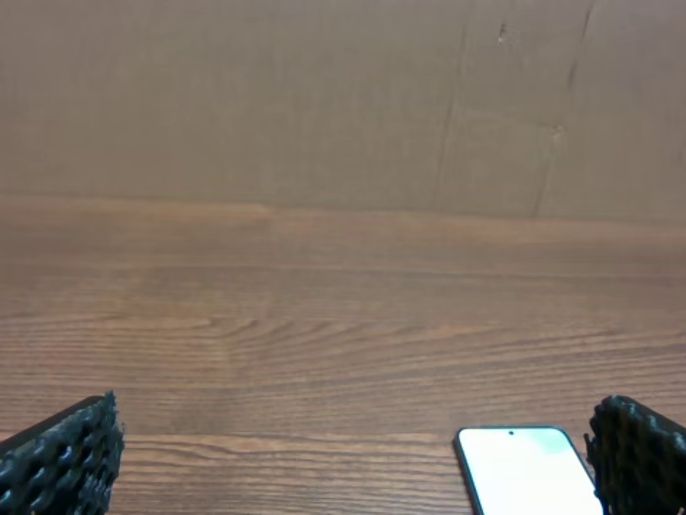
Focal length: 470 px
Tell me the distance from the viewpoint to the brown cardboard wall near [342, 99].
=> About 56.7 centimetres from the camera.
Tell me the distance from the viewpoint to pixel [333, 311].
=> About 42.2 centimetres from the camera.
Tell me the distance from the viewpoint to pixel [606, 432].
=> About 9.0 centimetres from the camera.
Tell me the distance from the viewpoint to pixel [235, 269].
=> About 47.2 centimetres from the camera.
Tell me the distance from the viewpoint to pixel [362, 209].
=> About 62.8 centimetres from the camera.
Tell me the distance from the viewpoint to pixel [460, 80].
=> About 56.4 centimetres from the camera.
